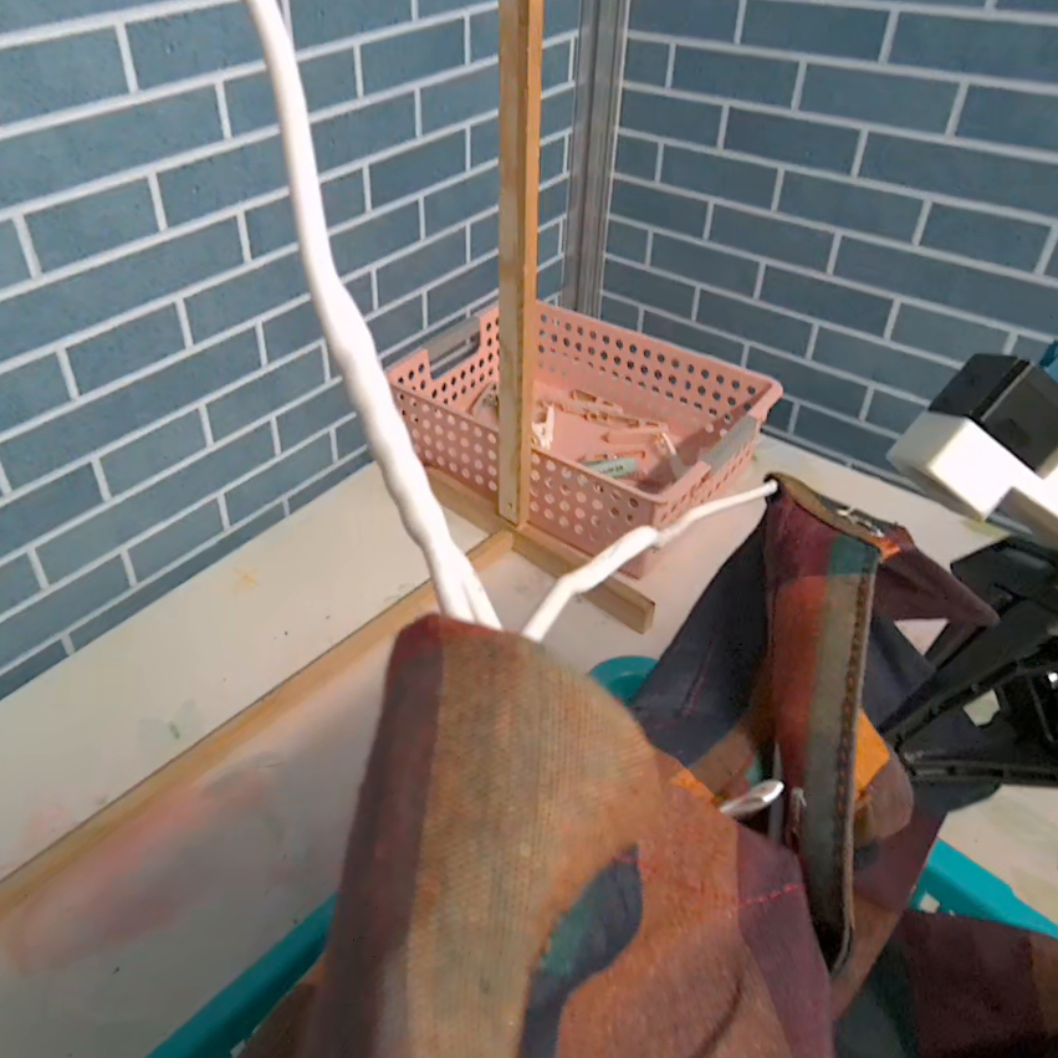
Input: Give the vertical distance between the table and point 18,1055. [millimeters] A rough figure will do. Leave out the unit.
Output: 0
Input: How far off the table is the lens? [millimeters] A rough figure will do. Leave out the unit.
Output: 456
